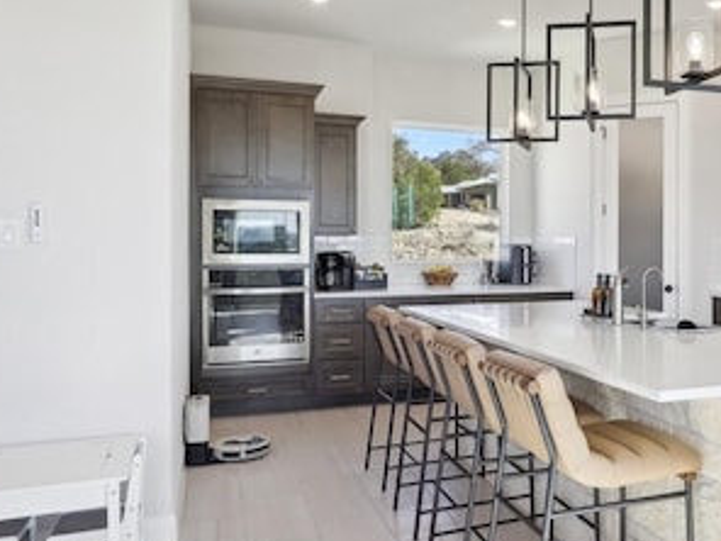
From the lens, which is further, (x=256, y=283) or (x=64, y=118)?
(x=256, y=283)

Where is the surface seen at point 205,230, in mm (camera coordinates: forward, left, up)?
(5732, 1065, 299)

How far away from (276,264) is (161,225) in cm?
254

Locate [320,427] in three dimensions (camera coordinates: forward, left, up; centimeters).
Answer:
(551, 24, -111)

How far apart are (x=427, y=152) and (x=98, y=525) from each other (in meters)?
4.79

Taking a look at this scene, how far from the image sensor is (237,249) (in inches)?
229

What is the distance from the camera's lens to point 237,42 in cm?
637

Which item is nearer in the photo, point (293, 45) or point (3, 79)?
point (3, 79)

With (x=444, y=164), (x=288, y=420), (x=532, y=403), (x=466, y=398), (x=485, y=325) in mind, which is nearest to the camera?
(x=532, y=403)

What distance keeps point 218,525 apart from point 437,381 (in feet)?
4.15

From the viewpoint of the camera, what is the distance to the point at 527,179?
7303 millimetres

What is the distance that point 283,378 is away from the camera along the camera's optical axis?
5.92 metres

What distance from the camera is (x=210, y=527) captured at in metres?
3.67

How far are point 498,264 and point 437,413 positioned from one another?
79.8 inches

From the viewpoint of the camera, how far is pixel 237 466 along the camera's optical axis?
464 cm

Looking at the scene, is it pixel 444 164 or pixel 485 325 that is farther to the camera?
pixel 444 164

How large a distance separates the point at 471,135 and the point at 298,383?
292cm

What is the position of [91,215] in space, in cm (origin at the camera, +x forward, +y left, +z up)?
(330, 105, 23)

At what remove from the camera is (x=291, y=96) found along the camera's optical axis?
19.3 ft

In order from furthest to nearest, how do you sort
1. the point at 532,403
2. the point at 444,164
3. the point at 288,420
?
the point at 444,164, the point at 288,420, the point at 532,403

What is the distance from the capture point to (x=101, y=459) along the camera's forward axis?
302 cm

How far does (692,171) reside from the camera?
18.3 ft

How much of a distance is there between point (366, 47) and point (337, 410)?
122 inches
